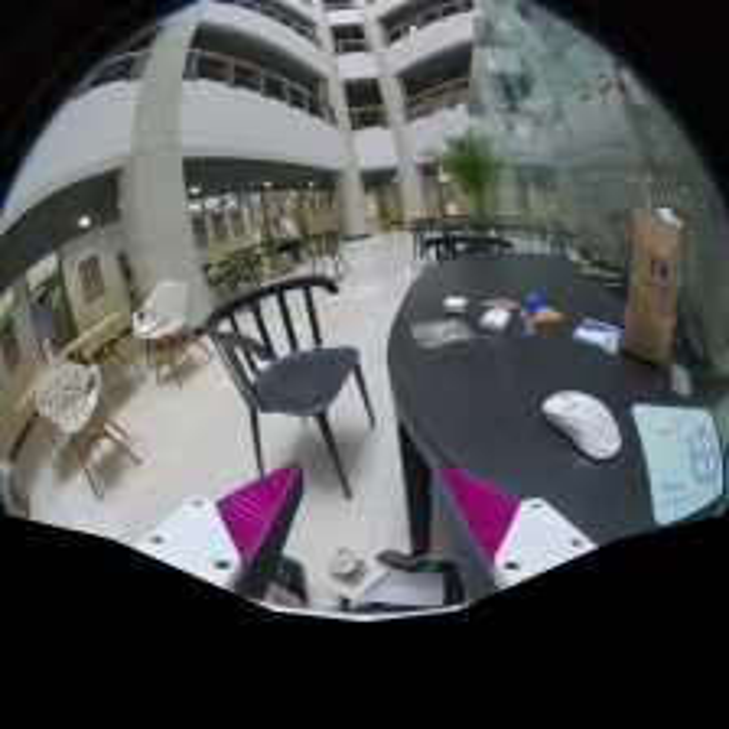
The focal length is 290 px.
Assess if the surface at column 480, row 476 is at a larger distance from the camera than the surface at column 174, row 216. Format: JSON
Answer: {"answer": false}
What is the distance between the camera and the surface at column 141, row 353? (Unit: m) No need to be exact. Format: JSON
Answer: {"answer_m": 3.2}
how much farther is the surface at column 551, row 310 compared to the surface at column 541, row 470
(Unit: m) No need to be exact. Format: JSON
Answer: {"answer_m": 0.3}
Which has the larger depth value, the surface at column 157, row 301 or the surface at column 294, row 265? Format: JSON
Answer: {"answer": "surface at column 294, row 265"}
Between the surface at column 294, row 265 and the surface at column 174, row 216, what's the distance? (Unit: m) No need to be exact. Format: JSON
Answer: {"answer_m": 3.6}
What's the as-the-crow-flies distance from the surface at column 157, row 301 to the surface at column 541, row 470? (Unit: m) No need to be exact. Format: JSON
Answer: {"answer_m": 3.1}
